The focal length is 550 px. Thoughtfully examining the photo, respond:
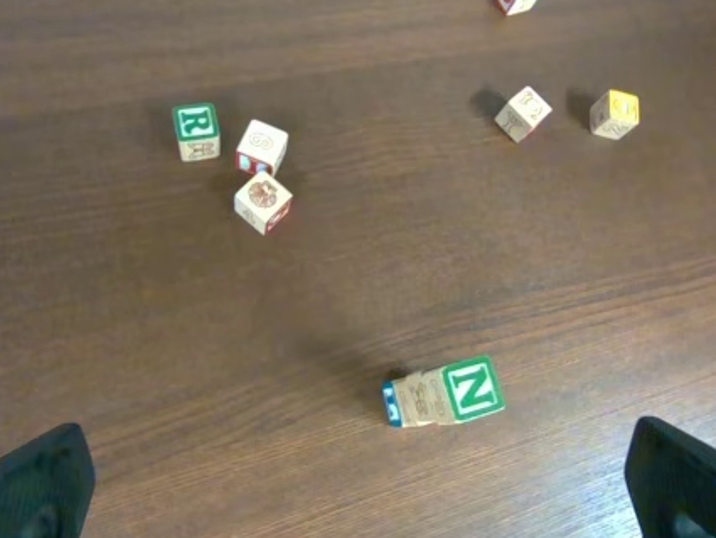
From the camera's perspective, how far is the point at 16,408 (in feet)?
1.147

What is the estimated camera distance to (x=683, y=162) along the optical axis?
0.528 m

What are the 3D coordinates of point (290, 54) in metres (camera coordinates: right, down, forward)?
(-0.059, -0.187, 0.473)

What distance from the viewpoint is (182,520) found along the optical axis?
0.350 m

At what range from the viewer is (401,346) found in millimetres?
414

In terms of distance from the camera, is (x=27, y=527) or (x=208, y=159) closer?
(x=27, y=527)

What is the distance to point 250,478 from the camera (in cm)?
36.5

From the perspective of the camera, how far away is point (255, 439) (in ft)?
1.224

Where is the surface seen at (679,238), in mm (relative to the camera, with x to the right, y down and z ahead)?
(297, -28, 499)

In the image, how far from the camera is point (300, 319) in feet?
1.327

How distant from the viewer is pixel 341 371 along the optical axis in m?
0.399

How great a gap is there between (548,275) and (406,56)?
23.5cm

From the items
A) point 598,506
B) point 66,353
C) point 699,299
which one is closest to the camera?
point 66,353

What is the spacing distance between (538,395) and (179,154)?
336mm

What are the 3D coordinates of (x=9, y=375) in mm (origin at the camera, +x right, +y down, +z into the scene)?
(-225, 69, 355)

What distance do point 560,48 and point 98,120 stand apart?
43.5 centimetres

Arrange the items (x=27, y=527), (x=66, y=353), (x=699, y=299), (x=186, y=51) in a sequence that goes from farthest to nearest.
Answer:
(x=699, y=299)
(x=186, y=51)
(x=66, y=353)
(x=27, y=527)

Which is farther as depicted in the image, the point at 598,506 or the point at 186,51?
the point at 186,51

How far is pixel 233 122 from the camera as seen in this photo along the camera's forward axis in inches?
17.42

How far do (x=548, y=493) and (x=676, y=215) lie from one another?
28.7 cm

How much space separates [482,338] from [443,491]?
0.384 ft

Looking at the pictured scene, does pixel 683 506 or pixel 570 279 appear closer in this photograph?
pixel 683 506

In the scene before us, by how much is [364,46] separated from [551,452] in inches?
14.85
